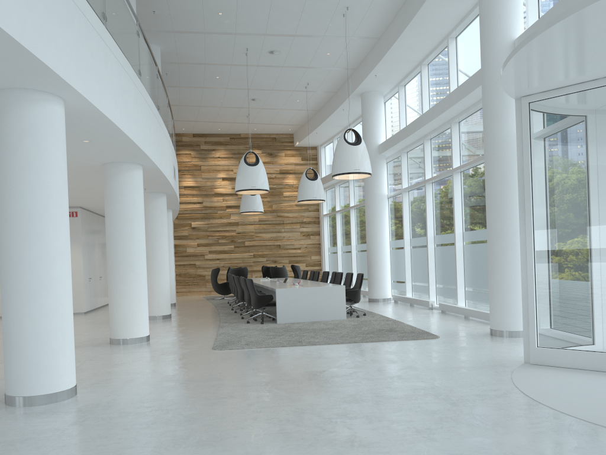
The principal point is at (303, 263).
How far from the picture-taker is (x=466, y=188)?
11.3 metres

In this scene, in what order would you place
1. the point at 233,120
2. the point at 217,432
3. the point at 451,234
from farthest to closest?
the point at 233,120
the point at 451,234
the point at 217,432

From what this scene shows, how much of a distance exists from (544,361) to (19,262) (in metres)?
5.73

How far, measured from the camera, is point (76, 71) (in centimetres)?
524

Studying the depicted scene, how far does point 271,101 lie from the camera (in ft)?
58.0

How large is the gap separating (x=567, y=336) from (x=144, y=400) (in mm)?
4626

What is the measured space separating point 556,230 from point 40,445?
5.52m

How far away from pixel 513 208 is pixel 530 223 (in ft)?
6.96

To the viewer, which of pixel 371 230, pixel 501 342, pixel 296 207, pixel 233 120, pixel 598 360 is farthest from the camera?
pixel 296 207

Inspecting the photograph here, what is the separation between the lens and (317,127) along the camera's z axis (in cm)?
1932

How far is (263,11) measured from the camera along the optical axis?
11319 mm

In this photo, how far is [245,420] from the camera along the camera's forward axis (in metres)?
4.42

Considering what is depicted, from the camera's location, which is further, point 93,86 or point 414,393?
point 93,86

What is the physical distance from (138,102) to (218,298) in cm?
1184

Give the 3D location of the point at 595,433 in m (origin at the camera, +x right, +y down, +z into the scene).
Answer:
(2.11, 1.22, 3.78)

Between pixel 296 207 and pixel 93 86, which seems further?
pixel 296 207

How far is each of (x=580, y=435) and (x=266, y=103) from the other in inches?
630

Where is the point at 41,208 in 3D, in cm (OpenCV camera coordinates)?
(-258, -55, 518)

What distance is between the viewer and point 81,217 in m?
15.1

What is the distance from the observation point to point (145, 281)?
30.2 feet

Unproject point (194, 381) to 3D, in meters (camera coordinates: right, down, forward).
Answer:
(-1.23, 1.33, 5.96)

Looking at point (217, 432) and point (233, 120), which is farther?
point (233, 120)

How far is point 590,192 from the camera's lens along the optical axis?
5.69m
